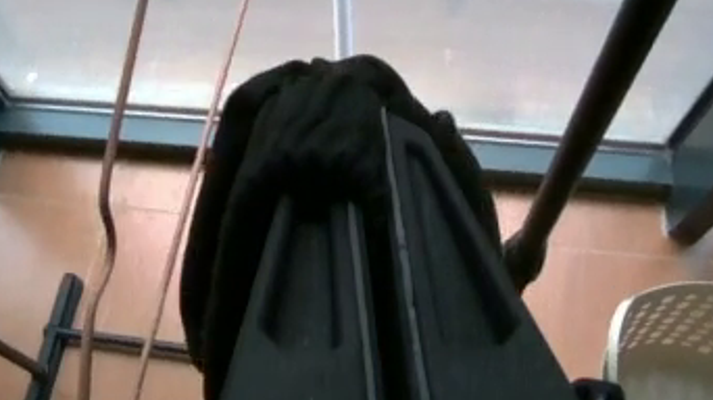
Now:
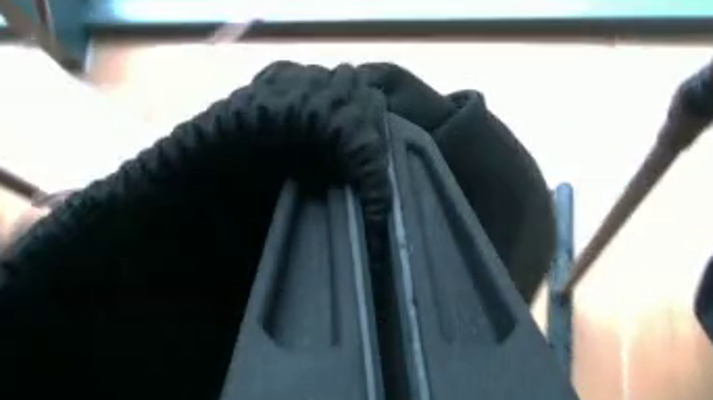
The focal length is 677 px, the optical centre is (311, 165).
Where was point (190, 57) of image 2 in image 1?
[99, 174]
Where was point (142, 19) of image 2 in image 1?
[56, 132]
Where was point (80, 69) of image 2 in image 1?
out of view
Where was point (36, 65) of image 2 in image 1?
out of view
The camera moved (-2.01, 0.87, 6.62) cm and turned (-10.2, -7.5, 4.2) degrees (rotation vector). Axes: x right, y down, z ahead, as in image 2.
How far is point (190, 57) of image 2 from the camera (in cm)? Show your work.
In image 1: (99, 174)
Lens distortion: small
Corrected for the turn = (99, 174) rotated by (10.2, 7.5, -4.2) degrees = (188, 66)
Shift in y = 66 - 57 = 9 px, too small to triangulate
Depth ≈ 156.8 cm
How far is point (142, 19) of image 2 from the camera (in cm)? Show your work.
In image 1: (56, 132)
Lens distortion: small
Corrected for the turn = (56, 132) rotated by (10.2, 7.5, -4.2) degrees = (143, 28)
Shift in y = 28 - 19 = 9 px, too small to triangulate
Depth ≈ 158.6 cm
